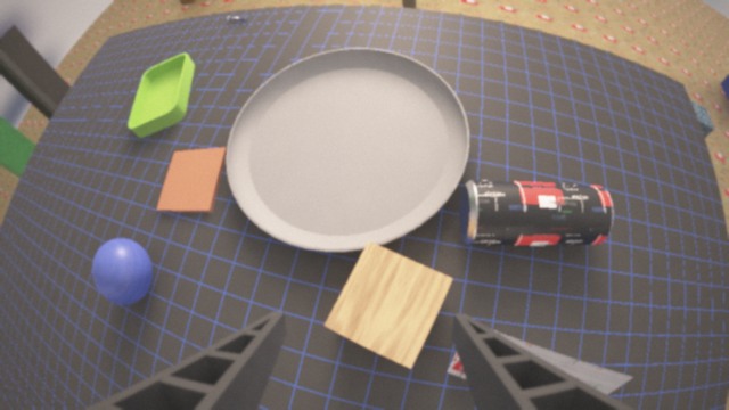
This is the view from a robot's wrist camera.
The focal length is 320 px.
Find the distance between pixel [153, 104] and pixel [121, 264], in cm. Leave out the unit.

27

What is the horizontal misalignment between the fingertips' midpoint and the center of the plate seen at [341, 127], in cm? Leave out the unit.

19

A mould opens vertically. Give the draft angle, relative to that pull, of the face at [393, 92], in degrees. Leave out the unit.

90

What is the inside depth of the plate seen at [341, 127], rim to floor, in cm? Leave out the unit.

2

